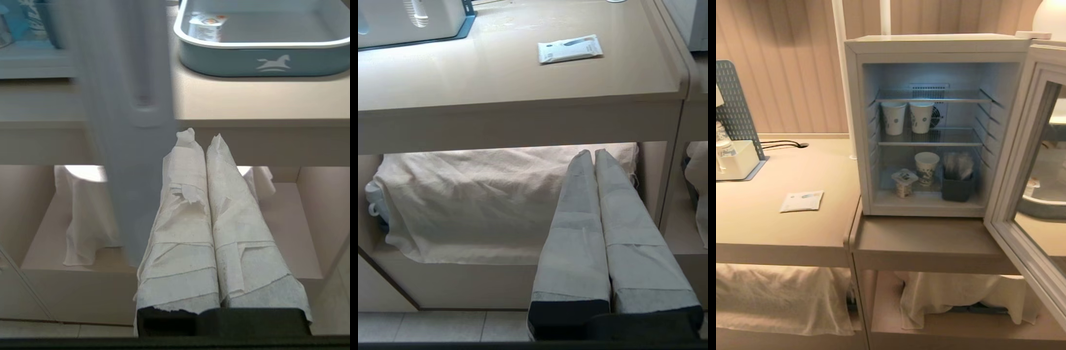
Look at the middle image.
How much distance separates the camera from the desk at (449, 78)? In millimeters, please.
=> 613 mm
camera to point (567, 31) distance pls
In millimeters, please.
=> 694 mm
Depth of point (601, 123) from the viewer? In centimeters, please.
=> 52.6 cm
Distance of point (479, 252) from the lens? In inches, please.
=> 35.5 in
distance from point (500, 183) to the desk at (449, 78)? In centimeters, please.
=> 32.0 cm
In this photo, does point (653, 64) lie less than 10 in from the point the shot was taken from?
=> no
